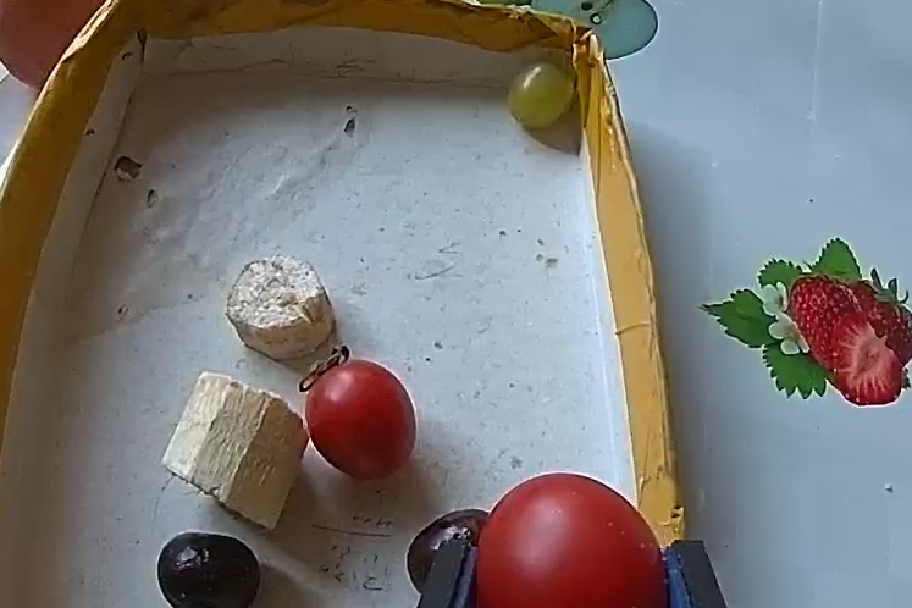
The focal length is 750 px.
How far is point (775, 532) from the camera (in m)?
0.233
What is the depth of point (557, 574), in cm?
10.5
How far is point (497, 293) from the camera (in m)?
0.245
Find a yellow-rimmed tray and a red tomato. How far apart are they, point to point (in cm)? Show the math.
Yellow-rimmed tray: at (331, 121), depth ≈ 25.9 cm
Red tomato: at (568, 562), depth ≈ 10.5 cm
Difference across the image ≈ 14.9 cm
Depth difference = 25.9 - 10.5 = 15.4 cm
Distance = sqrt(difference across the image^2 + depth difference^2) = sqrt(14.9^2 + 15.4^2) = 21.4 cm
